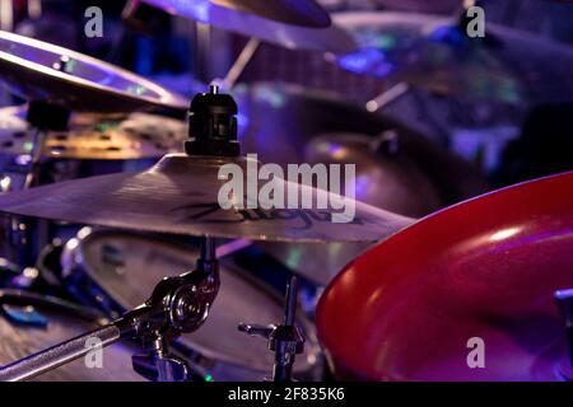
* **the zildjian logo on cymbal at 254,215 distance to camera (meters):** 0.85
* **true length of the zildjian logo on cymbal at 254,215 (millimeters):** 130
